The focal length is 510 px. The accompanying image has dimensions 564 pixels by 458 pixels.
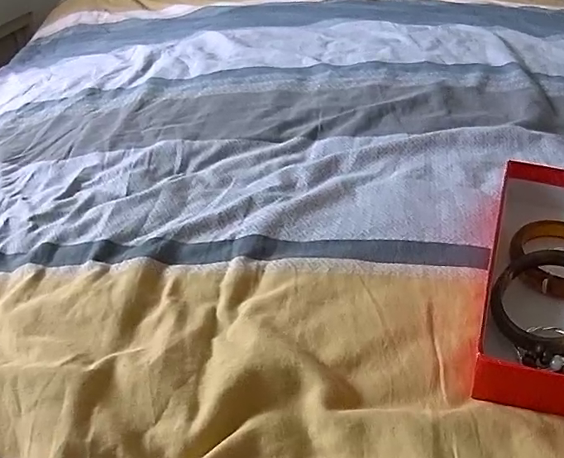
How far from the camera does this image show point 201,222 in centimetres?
41.2

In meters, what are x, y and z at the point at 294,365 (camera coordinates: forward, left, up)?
(0.272, -0.006, -0.074)

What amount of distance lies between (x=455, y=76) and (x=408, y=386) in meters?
0.51

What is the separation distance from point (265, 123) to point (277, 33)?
479 mm

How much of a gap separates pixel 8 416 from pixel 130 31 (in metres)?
1.21

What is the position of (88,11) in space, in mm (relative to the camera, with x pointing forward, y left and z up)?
(1454, 630, 716)

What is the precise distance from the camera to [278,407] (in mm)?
257

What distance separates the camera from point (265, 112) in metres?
0.59

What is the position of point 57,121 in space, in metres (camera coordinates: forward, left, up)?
(0.707, 0.337, 0.174)

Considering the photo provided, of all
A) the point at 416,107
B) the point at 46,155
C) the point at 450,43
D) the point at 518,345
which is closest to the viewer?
the point at 518,345

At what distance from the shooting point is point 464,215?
1.236ft

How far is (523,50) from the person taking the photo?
2.564 feet

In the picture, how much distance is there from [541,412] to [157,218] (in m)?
0.33

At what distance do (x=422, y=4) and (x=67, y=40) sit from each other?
0.96 meters

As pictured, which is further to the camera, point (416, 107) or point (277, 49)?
point (277, 49)

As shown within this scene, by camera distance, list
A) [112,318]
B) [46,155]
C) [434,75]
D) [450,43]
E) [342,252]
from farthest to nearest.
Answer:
[450,43]
[434,75]
[46,155]
[342,252]
[112,318]

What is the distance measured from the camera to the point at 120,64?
0.94 metres

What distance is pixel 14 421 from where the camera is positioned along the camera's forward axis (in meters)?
0.26

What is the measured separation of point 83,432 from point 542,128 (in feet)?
1.61

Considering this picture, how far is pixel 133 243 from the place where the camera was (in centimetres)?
40.4

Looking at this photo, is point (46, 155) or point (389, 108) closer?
point (389, 108)

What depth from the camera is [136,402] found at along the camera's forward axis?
26.5 cm

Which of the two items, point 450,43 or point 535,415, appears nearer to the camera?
point 535,415
